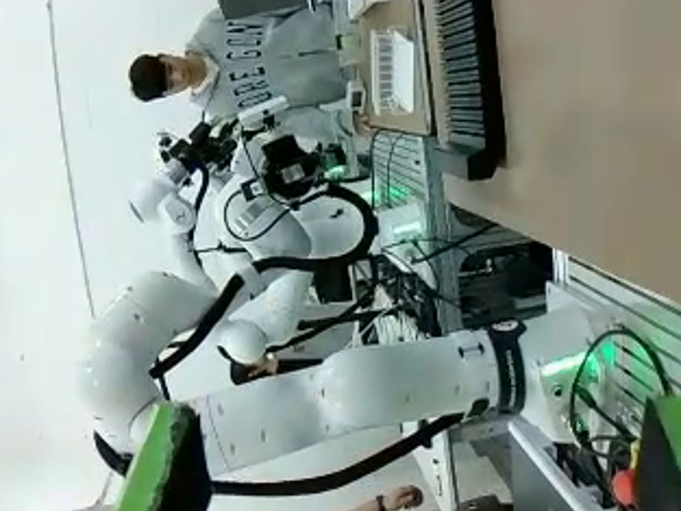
Along the viewing direction, how far away is point (268, 175)? (Unit: cm) Use a full sentence. Answer: The camera is separated from point (268, 175) by 112.9 cm.
How far is point (503, 296) from where the picture was taken? (Unit: cm) Use a full sentence. Answer: In camera coordinates, point (503, 296) has a depth of 234.0 cm.
Quick one: depth of point (55, 362)? (Unit: cm) Use a full sentence. Answer: In this image, the depth of point (55, 362) is roughly 556.8 cm.
Please tell me the depth of point (320, 372) as seen from the camera. (Unit: cm) Use a full sentence. Answer: Point (320, 372) sits 105.4 cm from the camera.
How far does the camera sit from point (586, 209)? (Unit: cm) Use a full sentence. Answer: Along the camera's viewing axis, point (586, 209) is 68.2 cm out.
I want to know how far point (586, 209) is from point (55, 362). (Unit: cm) Use a full sentence. Answer: The straight-line distance between point (586, 209) and point (55, 362) is 549.2 cm.
